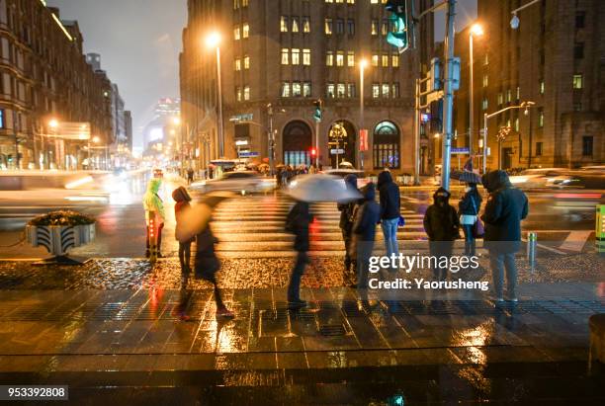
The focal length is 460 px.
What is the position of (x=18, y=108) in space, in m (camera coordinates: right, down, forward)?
(-32.27, -10.78, 52.78)

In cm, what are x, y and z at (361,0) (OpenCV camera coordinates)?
(733, -2524, 5791)

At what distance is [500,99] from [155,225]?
6971 cm

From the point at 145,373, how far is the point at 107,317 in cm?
206

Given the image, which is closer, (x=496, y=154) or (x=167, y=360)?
(x=167, y=360)

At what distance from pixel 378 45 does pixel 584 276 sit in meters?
54.3

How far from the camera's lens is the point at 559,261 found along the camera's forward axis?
9.95 m

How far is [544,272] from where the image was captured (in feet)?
29.6

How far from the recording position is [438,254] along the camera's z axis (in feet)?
26.9

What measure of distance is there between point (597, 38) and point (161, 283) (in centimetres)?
6367

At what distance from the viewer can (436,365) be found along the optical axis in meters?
4.99

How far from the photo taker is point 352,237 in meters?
8.00

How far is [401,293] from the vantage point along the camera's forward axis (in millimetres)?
7691

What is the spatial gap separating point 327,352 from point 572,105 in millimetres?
61909

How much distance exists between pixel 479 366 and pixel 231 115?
191 feet

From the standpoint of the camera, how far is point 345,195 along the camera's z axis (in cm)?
715

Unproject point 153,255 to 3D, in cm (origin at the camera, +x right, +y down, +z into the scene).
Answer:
(-334, 117, 1042)

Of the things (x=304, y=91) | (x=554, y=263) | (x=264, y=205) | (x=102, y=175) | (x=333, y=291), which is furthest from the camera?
(x=304, y=91)

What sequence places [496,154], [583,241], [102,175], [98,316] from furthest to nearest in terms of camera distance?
[496,154] > [102,175] > [583,241] > [98,316]

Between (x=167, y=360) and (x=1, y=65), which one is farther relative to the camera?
(x=1, y=65)

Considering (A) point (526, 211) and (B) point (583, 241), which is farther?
(B) point (583, 241)

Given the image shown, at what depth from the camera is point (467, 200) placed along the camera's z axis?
870 centimetres

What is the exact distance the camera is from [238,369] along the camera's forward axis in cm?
488
